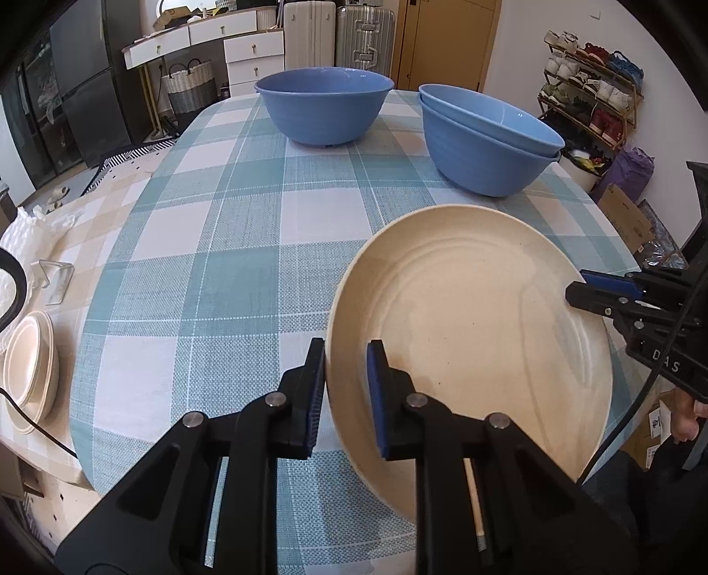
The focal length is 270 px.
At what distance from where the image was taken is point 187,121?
1405 mm

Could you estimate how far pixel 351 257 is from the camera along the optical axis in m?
0.214

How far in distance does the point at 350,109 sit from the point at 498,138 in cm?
15.6

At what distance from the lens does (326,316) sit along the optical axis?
181mm

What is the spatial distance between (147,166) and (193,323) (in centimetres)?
162.6

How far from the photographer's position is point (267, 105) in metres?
0.269

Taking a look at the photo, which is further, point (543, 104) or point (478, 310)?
point (543, 104)

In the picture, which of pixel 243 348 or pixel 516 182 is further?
pixel 516 182

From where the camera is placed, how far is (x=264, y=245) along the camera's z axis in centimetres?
21.8

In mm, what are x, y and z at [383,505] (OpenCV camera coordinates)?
(20, 128, 110)

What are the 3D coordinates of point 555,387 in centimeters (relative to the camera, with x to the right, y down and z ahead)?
(14.4, 7.7, 13.6)

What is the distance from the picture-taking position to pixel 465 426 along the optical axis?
0.214 ft

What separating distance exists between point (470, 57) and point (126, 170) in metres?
2.926

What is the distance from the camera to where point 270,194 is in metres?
0.260

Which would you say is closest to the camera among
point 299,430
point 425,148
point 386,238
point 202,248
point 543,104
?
point 299,430

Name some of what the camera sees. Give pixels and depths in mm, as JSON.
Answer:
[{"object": "cream plate", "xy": [478, 336], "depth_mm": 160}]

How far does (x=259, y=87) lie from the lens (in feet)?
0.886

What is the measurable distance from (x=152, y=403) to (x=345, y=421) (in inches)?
5.13
